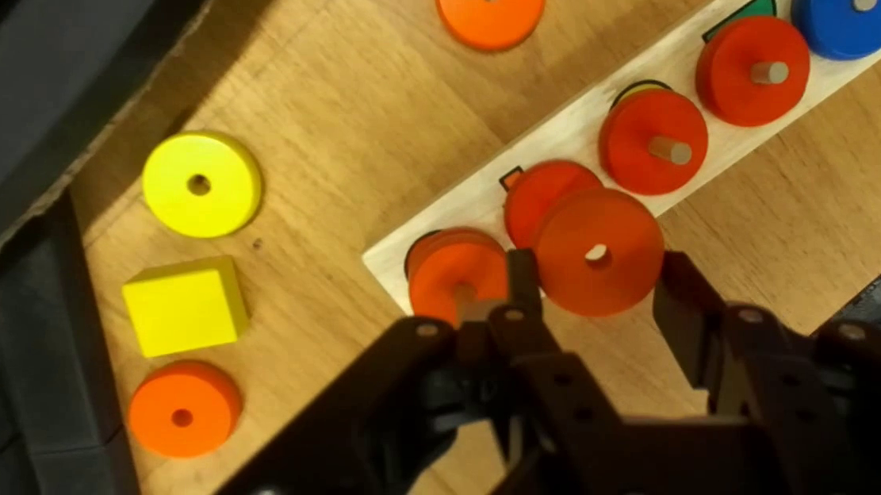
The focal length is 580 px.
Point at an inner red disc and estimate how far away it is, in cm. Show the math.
Position in the image: (633, 143)
Edge pixels: (608, 113), (698, 170)
Apparent size = sqrt((698 - 608)**2 + (170 - 113)**2) = 107 px
Actual size ~ 3.7 cm
Distance from the camera = focal length * actual size / apparent size = 580 * 3.7 / 107 = 20.1 cm
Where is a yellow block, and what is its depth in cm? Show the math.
Position in the image: (185, 312)
Edge pixels: (176, 264), (194, 350)
Apparent size = sqrt((194 - 176)**2 + (350 - 264)**2) = 88 px
Actual size ~ 3.1 cm
Distance from the camera = focal length * actual size / apparent size = 580 * 3.1 / 88 = 20.4 cm
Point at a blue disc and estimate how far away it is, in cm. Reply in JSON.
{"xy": [831, 3], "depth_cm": 19.1}
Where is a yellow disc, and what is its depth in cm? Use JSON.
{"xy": [216, 197], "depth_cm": 19.8}
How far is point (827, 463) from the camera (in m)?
0.07
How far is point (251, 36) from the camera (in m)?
0.20
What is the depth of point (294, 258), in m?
0.22
